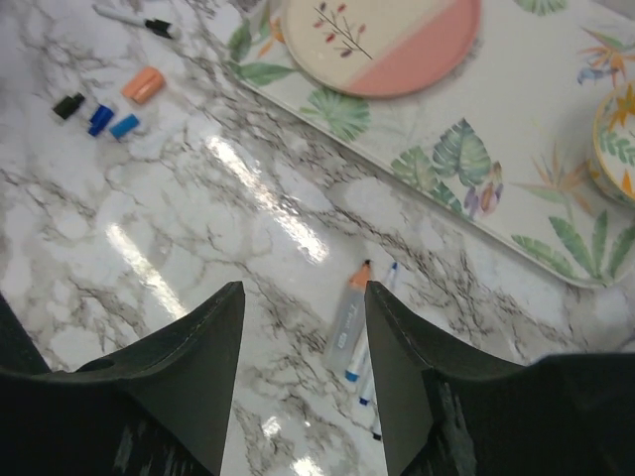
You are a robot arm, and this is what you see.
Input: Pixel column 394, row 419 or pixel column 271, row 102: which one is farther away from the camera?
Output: pixel column 271, row 102
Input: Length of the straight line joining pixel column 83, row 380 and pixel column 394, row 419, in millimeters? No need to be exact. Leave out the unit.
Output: 69
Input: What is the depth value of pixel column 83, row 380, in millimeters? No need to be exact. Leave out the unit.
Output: 60
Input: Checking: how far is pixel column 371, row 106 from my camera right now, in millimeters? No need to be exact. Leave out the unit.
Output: 396
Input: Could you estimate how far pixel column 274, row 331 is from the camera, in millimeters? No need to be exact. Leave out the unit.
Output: 356
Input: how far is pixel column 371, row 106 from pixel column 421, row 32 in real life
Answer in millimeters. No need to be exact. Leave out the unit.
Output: 96
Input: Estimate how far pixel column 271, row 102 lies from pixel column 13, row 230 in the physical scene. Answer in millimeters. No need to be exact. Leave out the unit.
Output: 296
